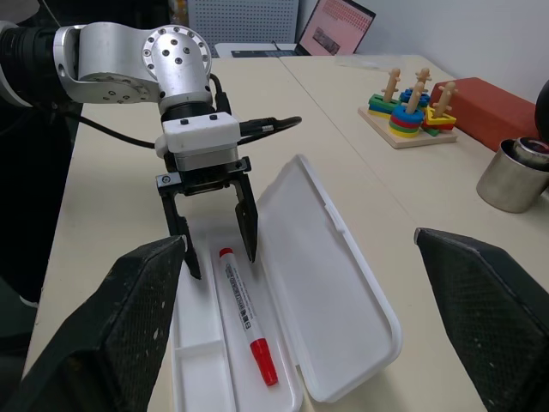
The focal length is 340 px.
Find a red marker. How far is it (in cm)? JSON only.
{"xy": [249, 318], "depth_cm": 28.1}
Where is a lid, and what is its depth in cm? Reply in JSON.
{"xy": [341, 330], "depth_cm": 22.5}
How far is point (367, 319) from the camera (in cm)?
20.6
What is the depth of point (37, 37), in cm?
25.9
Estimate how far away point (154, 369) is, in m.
0.08
